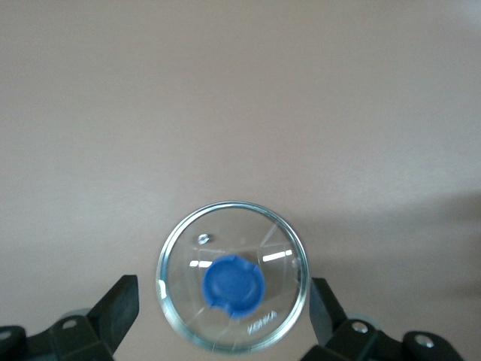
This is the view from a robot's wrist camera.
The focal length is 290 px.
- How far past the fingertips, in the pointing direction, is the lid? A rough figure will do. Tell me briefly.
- 5 in more.
